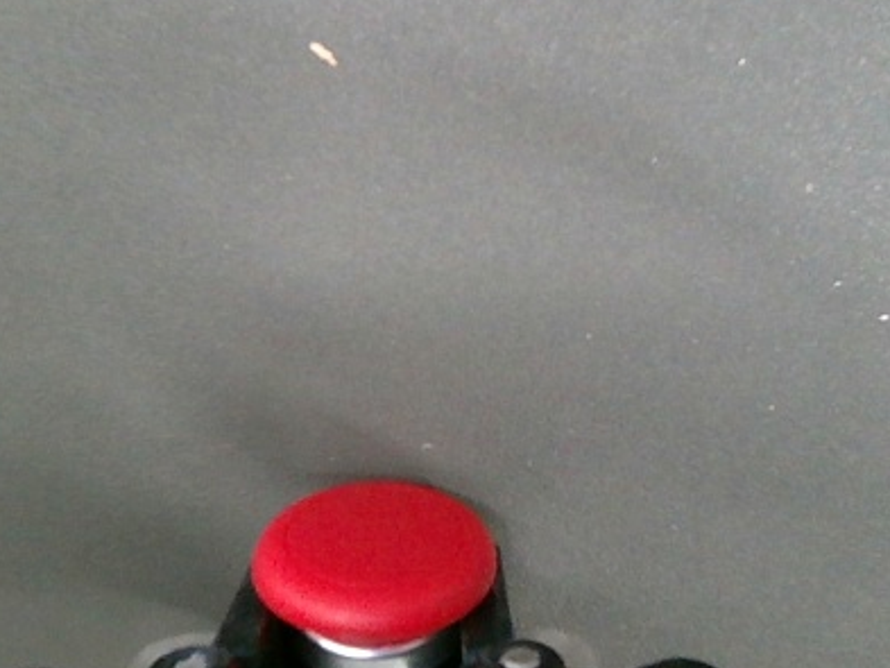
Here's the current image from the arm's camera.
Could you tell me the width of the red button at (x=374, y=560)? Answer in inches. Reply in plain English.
For the red button at (x=374, y=560), the width is 1.5 in.
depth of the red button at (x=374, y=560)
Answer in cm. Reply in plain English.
From where the picture was taken, the red button at (x=374, y=560) is about 13.1 cm away.
